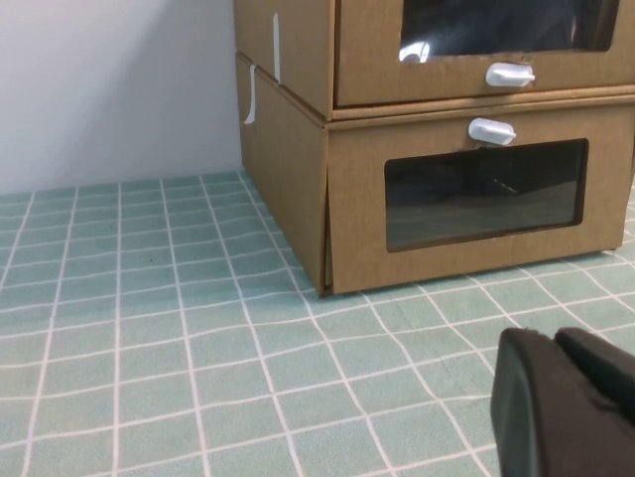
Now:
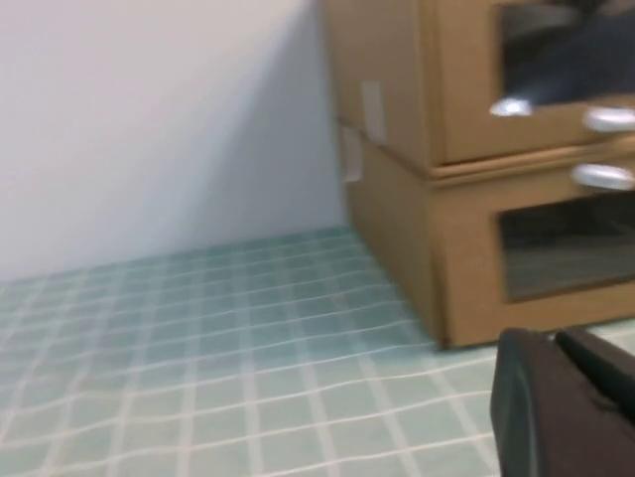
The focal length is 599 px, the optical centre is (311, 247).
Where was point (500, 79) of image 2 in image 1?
[402, 21]
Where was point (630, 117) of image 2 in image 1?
[526, 74]
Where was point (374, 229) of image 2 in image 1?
[268, 175]
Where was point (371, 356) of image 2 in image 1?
[254, 303]
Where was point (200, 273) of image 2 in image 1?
[77, 211]
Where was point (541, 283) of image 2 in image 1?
[426, 236]
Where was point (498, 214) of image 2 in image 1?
[390, 162]
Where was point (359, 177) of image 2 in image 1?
[254, 119]
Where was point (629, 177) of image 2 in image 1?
[513, 133]
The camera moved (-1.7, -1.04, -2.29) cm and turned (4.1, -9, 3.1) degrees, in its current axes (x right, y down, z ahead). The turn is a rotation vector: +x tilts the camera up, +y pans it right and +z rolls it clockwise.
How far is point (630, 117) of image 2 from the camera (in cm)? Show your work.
Same point in image 1: (526, 74)
Lens distortion: small
With the camera's turn undone = (526, 74) rotated by (-4.1, 9, -3.1) degrees = (625, 95)
Parallax in y = 95 − 117 = -22 px
Pixels from centre = 95 − 247 = -152 px
Depth = (focal length × move down − pixels from centre × move ahead) ÷ parallax = (599 × (-1.04) − (-152) × (-2.29)) ÷ (-22) = (-622.96 − 348.08) ÷ (-22) = -971.04 ÷ (-22) = 44.1 cm
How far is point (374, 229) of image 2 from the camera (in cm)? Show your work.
Same point in image 1: (268, 175)
Lens distortion: small
With the camera's turn undone = (268, 175) rotated by (-4.1, 9, -3.1) degrees = (360, 218)
Parallax in x = 360 − 374 = -14 px
Pixels from centre = 360 − 311 = 49 px
Depth = (focal length × move right − pixels from centre × move ahead) ÷ parallax = (599 × (-1.7) − 49 × (-2.29)) ÷ (-14) = (-1018.3 − (-112.21)) ÷ (-14) = -906.09 ÷ (-14) = 64.7 cm
